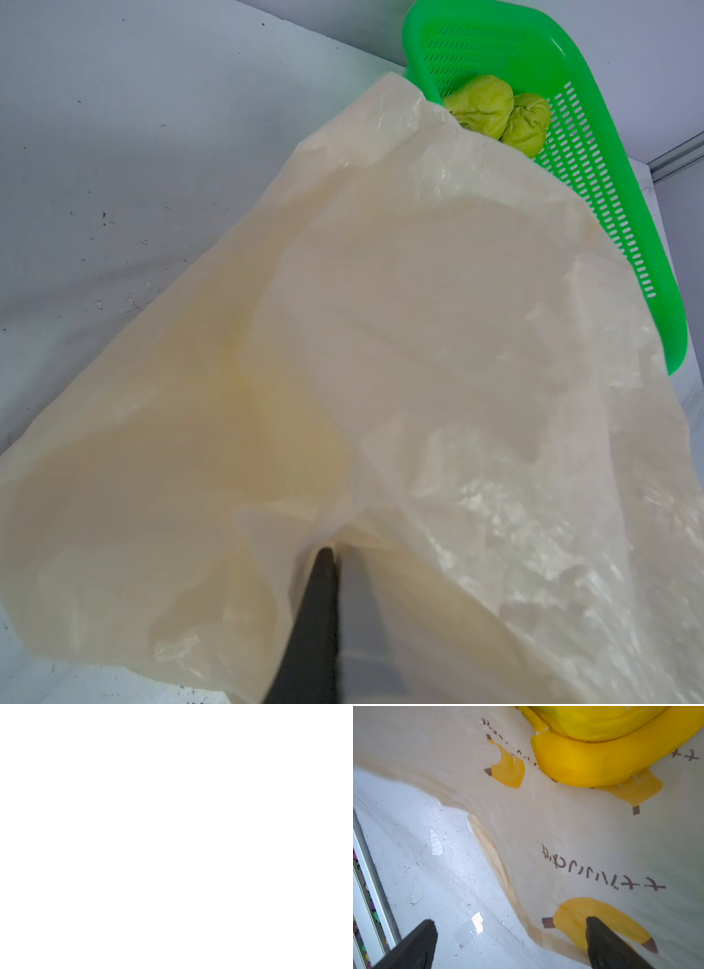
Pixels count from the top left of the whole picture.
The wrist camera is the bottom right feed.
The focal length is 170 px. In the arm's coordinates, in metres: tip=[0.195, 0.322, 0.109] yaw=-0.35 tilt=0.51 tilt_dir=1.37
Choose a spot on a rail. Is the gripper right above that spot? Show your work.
Rail: pixel (356, 842)
Spot straight below the gripper: (513, 883)
Error right in the picture: about -0.190 m
Error up in the picture: about 0.043 m
Picture right, in the arm's axes = (cos(yaw), sin(yaw)) = (cos(-0.35), sin(-0.35)) = (0.939, -0.343)
Picture up, in the arm's axes = (-sin(yaw), cos(yaw)) = (0.343, 0.939)
Move = error right * picture right + error up * picture up = -0.190 * (0.939, -0.343) + 0.043 * (0.343, 0.939) = (-0.164, 0.106) m
New position = tip + move = (0.195, 0.322) + (-0.164, 0.106) = (0.031, 0.428) m
Length of the move = sqrt((-0.164)^2 + 0.106^2) = 0.195 m
Lined up (within 0.02 m)? 0.195 >= 0.02, so no
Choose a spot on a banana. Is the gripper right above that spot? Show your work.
Banana: pixel (596, 750)
Spot straight below the gripper: (513, 883)
Error right in the picture: about 0.079 m
Error up in the picture: about 0.122 m
Picture right, in the arm's axes = (cos(yaw), sin(yaw)) = (cos(-0.35), sin(-0.35)) = (0.939, -0.343)
Picture up, in the arm's axes = (-sin(yaw), cos(yaw)) = (0.343, 0.939)
Move = error right * picture right + error up * picture up = 0.079 * (0.939, -0.343) + 0.122 * (0.343, 0.939) = (0.116, 0.087) m
New position = tip + move = (0.195, 0.322) + (0.116, 0.087) = (0.311, 0.409) m
Length of the move = sqrt(0.116^2 + 0.087^2) = 0.145 m
Lined up (within 0.02 m)? 0.145 >= 0.02, so no
